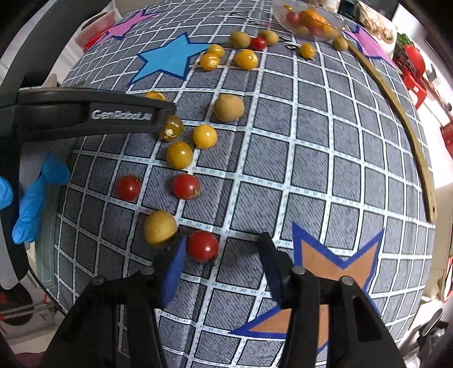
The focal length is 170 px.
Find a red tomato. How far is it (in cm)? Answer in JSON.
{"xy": [203, 245], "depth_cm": 11.1}
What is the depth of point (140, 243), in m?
0.132
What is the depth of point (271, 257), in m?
0.083
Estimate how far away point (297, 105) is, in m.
0.143
